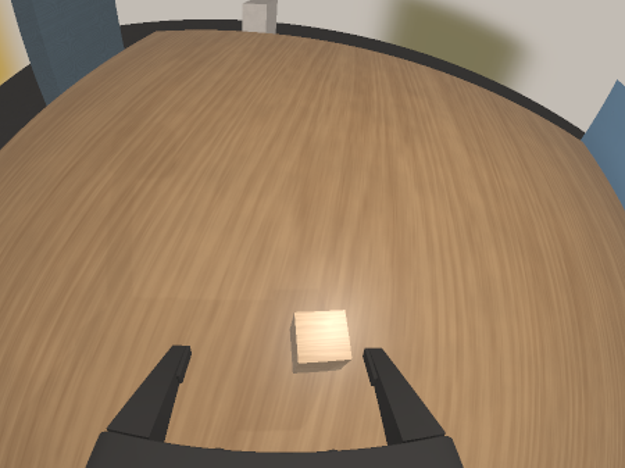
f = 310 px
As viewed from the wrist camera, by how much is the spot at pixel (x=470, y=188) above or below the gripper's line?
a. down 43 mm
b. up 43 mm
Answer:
b
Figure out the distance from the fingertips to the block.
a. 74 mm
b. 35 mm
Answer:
b
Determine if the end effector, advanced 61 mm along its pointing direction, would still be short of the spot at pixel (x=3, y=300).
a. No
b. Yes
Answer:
a
